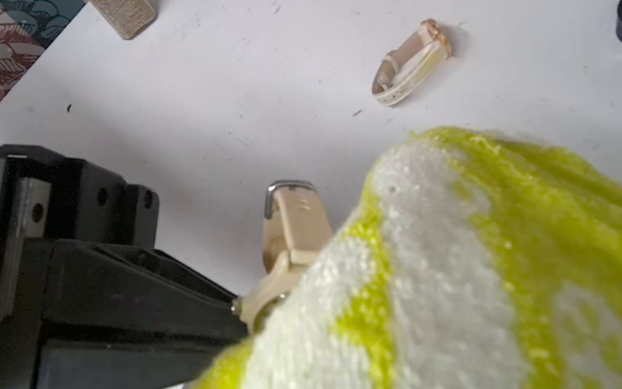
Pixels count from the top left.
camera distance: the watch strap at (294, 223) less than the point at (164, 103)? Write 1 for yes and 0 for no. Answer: 1
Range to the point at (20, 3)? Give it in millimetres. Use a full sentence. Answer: The distance from the camera to the point at (20, 3) is 612 millimetres.
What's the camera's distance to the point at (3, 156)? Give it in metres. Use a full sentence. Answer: Relative to the camera, the point at (3, 156) sits at a depth of 0.143 metres.
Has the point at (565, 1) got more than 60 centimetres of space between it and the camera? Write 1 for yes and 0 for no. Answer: 0
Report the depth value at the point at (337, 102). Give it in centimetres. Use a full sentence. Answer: From the viewpoint of this photo, the point at (337, 102) is 41.7 centimetres away.
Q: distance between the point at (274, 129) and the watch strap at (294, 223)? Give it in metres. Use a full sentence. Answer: The vector from the point at (274, 129) to the watch strap at (294, 223) has a length of 0.285 metres.
